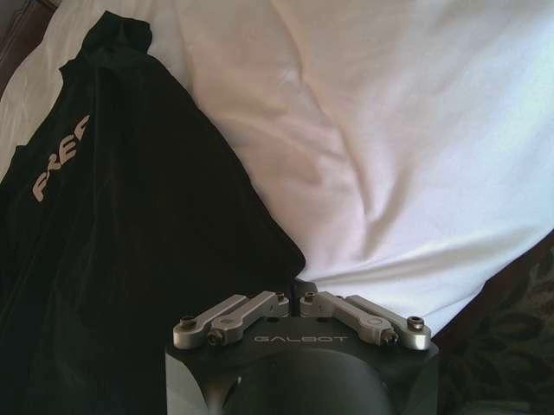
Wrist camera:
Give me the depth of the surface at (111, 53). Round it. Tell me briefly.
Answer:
46 centimetres, roughly.
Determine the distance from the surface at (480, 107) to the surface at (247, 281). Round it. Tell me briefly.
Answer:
About 18 centimetres.
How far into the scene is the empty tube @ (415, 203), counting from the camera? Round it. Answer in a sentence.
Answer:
I don't see an empty tube.
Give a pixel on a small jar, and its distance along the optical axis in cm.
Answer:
The camera can't see the small jar from here.
